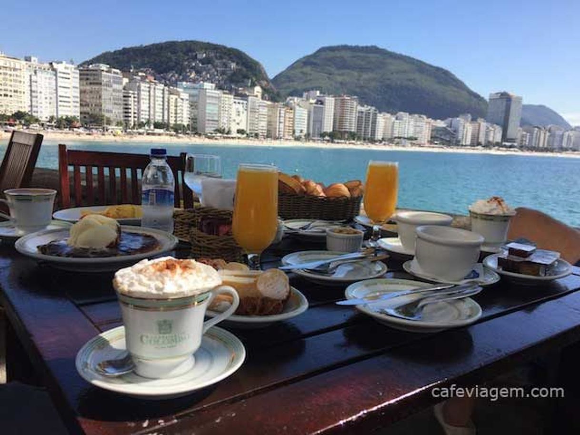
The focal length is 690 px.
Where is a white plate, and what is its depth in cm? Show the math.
Pixel: (133, 385)
Edge pixels: (76, 369), (242, 362)
Span in the image = √((242 - 76)² + (369 - 362)²) = 166 px
Physical span ≈ 17.4 cm
Distance = focal length · physical span / span in the image = 690 · 17.4 / 166 = 72.3 cm
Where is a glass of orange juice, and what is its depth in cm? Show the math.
Pixel: (255, 209)
Edge pixels: (253, 268), (257, 164)
Span in the image = √((257 - 253)² + (268 - 164)²) = 104 px
Physical span ≈ 16.1 cm
Distance = focal length · physical span / span in the image = 690 · 16.1 / 104 = 106.8 cm
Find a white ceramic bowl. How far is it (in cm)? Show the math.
Pixel: (446, 251)
Edge pixels: (415, 247), (478, 256)
Span in the image = √((478 - 415)² + (256 - 247)²) = 64 px
Physical span ≈ 9.3 cm
Distance = focal length · physical span / span in the image = 690 · 9.3 / 64 = 100.3 cm
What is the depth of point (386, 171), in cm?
143.5
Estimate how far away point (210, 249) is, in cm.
107.3
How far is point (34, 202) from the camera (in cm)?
118.0
